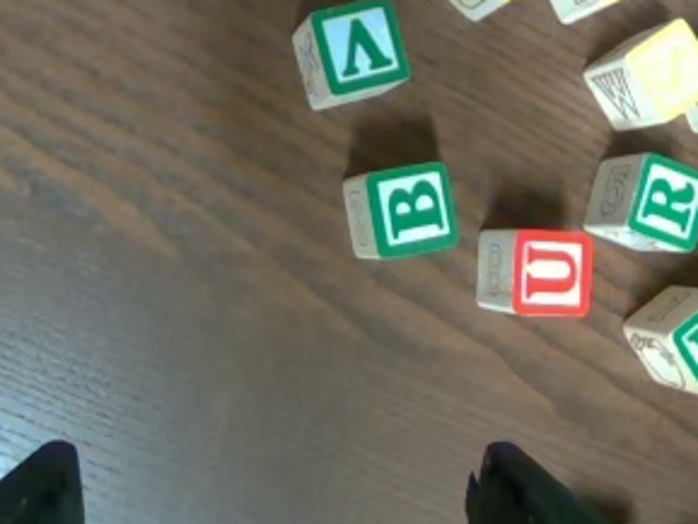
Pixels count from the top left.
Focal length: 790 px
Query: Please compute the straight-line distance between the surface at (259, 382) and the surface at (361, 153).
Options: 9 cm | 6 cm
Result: 9 cm
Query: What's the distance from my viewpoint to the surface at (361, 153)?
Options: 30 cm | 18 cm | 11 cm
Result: 30 cm
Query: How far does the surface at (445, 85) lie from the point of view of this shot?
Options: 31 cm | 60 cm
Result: 31 cm
